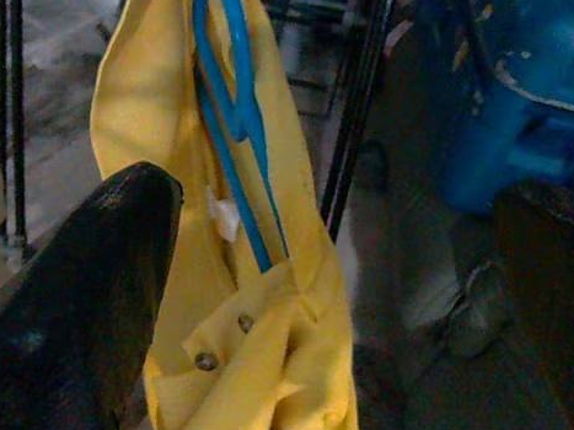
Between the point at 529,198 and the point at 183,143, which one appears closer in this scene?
the point at 529,198

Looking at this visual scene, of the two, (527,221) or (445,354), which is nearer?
(527,221)

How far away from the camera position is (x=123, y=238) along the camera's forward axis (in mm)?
74

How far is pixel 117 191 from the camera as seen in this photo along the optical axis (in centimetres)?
8.1

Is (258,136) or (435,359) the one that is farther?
(435,359)

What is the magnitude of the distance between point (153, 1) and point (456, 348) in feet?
1.726

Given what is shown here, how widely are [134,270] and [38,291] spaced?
0.015 metres

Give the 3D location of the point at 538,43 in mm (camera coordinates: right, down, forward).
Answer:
(224, -152, 426)

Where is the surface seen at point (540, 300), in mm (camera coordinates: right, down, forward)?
(44, 15, 85)

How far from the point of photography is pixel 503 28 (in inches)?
18.36

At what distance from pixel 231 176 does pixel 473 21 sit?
16.79 inches

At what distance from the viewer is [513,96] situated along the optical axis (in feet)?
1.505

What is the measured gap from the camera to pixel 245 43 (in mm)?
166

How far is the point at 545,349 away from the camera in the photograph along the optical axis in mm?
85

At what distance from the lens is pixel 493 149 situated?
1.674ft

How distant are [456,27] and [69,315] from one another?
619 millimetres

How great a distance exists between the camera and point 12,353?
0.192ft

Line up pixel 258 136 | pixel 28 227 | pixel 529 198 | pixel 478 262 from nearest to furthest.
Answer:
pixel 529 198
pixel 258 136
pixel 478 262
pixel 28 227

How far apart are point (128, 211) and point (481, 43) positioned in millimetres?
517

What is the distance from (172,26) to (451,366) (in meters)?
0.540

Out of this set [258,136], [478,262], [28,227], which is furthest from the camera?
[28,227]

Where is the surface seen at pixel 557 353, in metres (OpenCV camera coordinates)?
(0.044, 0.022, 0.081)

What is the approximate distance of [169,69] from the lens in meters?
0.211
